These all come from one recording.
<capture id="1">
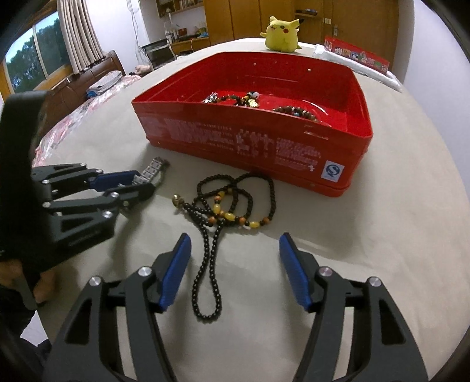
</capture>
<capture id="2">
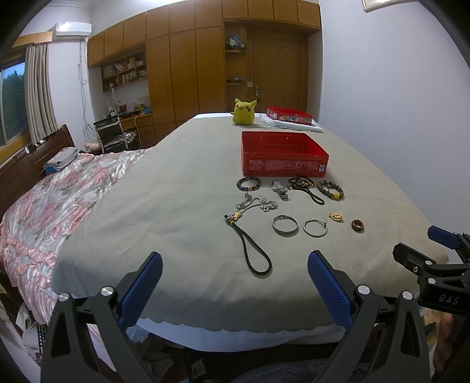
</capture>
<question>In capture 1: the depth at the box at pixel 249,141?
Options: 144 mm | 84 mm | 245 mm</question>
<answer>144 mm</answer>
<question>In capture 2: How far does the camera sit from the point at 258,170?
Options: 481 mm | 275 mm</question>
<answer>481 mm</answer>
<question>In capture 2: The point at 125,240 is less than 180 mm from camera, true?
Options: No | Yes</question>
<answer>No</answer>
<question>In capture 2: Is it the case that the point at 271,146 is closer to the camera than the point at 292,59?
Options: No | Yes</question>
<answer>Yes</answer>
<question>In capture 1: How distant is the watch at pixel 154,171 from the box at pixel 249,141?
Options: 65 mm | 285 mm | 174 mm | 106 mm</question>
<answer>106 mm</answer>
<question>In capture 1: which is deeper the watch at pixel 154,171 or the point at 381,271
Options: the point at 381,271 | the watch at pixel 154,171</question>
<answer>the watch at pixel 154,171</answer>
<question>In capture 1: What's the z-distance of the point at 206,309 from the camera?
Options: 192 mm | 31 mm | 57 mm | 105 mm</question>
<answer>105 mm</answer>
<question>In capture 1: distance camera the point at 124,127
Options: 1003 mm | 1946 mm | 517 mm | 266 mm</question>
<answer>266 mm</answer>
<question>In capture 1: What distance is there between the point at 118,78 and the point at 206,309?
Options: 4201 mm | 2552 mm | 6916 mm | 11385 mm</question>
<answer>2552 mm</answer>
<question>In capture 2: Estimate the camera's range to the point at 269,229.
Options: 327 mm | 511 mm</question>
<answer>327 mm</answer>
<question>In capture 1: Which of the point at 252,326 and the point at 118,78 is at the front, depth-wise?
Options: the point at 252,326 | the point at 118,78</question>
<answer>the point at 252,326</answer>
